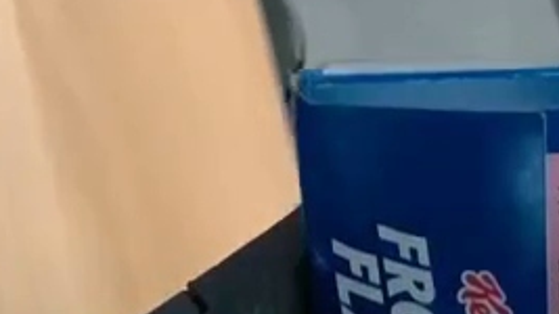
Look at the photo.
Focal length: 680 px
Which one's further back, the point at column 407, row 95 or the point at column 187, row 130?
The point at column 187, row 130.
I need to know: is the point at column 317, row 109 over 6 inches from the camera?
No.
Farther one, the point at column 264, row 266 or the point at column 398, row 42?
The point at column 398, row 42.
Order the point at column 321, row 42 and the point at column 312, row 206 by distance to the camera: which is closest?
The point at column 312, row 206.
